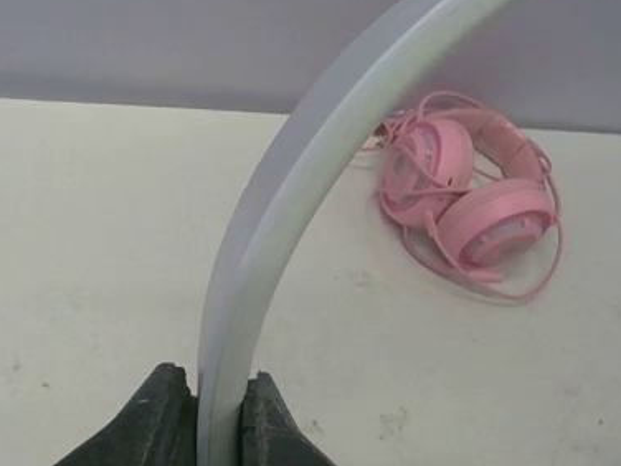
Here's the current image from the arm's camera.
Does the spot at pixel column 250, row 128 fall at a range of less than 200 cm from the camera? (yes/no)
Yes
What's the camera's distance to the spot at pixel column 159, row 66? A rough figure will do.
70 cm from the camera.
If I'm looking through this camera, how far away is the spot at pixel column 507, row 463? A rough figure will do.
Roughly 60 cm.
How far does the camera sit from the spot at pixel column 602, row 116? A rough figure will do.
Depth: 89 cm.
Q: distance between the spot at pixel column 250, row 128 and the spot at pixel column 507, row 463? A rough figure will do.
40 cm
